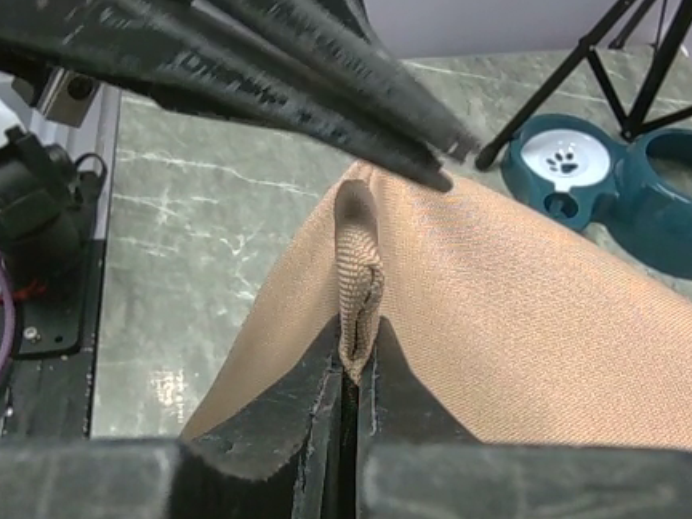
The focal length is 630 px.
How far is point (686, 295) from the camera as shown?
1.889ft

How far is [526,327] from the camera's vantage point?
0.186 metres

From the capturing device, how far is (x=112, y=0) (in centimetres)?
8.5

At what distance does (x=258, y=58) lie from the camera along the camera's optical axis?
0.090 metres

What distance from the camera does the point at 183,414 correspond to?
19.88 inches

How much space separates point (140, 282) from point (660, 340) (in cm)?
48.1

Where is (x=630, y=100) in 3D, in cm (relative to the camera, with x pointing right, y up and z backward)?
(34.1, 19.1, -73.2)

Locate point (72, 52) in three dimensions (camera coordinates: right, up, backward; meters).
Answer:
(-0.037, 0.028, -0.087)

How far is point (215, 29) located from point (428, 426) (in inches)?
2.44

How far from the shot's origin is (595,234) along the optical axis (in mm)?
612

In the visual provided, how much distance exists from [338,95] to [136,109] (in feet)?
2.197

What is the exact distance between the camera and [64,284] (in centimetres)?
56.3

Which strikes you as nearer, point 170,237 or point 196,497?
point 196,497

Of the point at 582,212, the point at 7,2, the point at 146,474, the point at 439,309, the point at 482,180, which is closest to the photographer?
the point at 146,474

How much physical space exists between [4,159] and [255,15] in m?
0.439

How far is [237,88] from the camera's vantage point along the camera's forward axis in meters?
0.092

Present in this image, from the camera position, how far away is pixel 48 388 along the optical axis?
1.686 ft

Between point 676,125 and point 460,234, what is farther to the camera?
point 676,125

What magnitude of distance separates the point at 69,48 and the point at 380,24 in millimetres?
728

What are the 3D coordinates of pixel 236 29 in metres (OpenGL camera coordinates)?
(-0.016, 0.033, -0.090)

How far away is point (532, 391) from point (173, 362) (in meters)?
0.405

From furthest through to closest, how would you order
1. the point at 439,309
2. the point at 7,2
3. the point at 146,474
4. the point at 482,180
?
the point at 482,180, the point at 439,309, the point at 7,2, the point at 146,474

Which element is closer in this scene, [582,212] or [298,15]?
[298,15]
